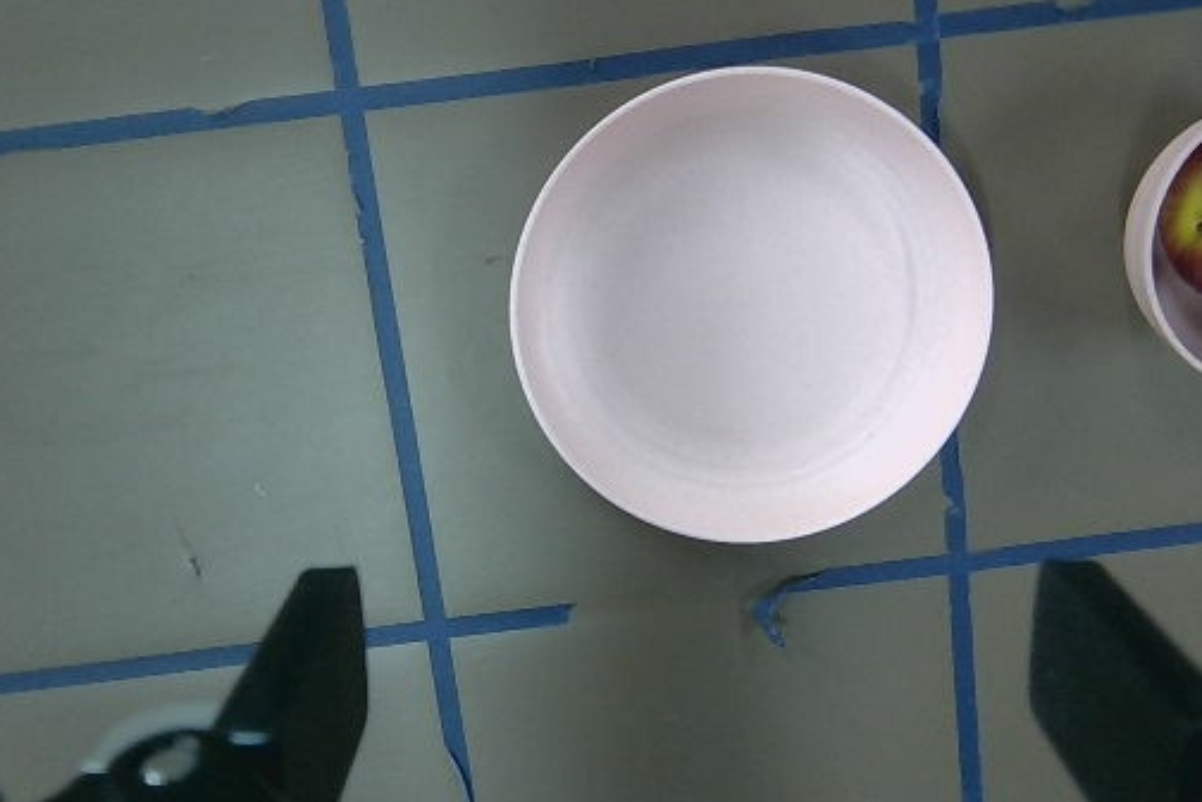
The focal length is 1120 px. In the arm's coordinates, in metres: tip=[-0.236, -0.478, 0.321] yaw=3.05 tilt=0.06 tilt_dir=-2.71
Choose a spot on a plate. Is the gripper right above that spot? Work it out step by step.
Plate: pixel (752, 301)
Where the gripper would land: (624, 280)
Offset right in the image ≈ 0.055 m
Offset up in the image ≈ -0.011 m
Image right, in the arm's axes = (cos(yaw), sin(yaw)) = (cos(3.05), sin(3.05)) = (-0.996, 0.091)
Image up, in the arm's axes = (-sin(yaw), cos(yaw)) = (-0.091, -0.996)
Move = offset right × image right + offset up × image up = 0.055 × (-0.996, 0.091) + (-0.011) × (-0.091, -0.996) = (-0.054, 0.016) m
Target = tip + move = (-0.236, -0.478) + (-0.054, 0.016) = (-0.290, -0.462) m
Length of the move = √((-0.054)² + 0.016²) = 0.056 m
Lined up (within 0.02 m)? 0.056 ≥ 0.02, so no
